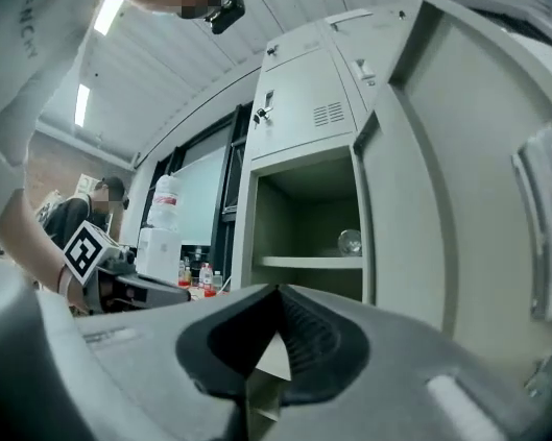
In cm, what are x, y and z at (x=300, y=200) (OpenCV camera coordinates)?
(10.2, -8.3, 65.8)

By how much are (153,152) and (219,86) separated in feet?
7.624

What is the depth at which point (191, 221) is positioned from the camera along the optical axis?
6.239ft

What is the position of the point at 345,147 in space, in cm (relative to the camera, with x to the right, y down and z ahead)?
(13.8, -14.2, 27.5)

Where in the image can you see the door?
[464,199]

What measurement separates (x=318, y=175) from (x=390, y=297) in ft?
1.137

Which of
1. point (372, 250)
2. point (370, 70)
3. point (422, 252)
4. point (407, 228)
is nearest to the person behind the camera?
point (422, 252)

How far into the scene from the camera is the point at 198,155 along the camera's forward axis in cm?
231.1

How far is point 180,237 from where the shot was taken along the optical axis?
1235 millimetres

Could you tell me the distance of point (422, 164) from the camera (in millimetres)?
109

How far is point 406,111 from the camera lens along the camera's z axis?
11.5 cm

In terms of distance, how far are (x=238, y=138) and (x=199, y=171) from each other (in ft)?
2.534

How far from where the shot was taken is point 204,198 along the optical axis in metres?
1.840

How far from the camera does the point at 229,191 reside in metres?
1.542

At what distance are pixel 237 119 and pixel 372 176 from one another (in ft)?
6.742

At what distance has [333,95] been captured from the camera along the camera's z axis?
0.305 m

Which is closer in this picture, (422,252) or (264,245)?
(422,252)

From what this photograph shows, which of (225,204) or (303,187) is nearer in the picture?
(303,187)
